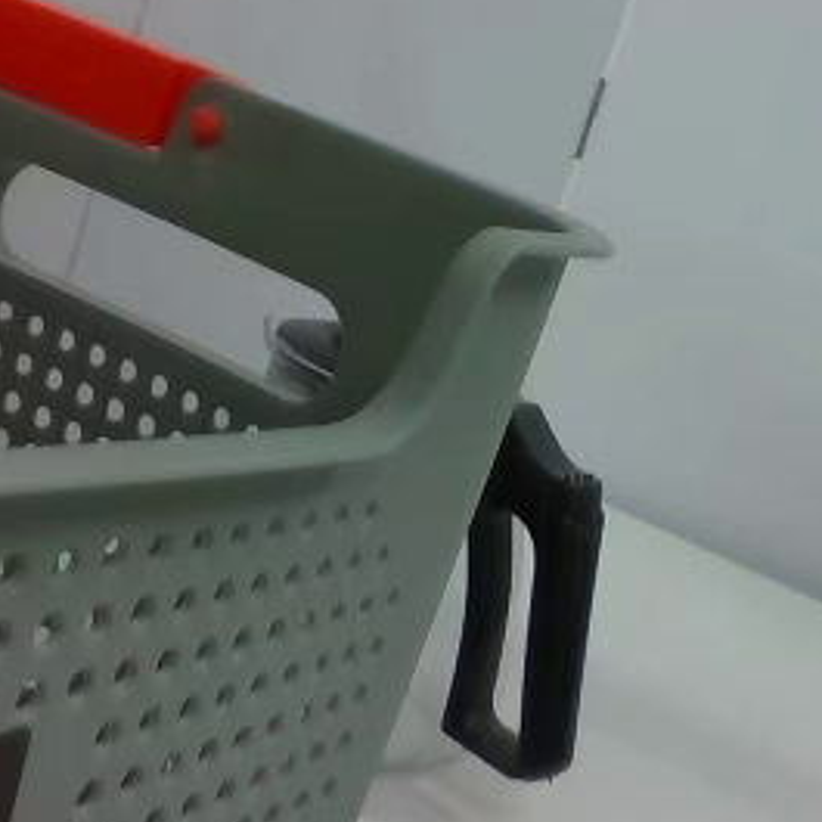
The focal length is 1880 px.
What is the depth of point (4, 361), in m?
0.47
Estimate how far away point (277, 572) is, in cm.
31.3
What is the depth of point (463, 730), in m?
0.56
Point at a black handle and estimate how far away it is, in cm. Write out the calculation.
Pixel: (541, 491)
Edges: (503, 775), (550, 431)
Size in pixels = √((550 - 503)² + (775 - 431)²) = 347 px
True size ≈ 10.4 cm
Depth = focal length × true size / size in pixels = 1880 × 10.4 / 347 = 56.3 cm
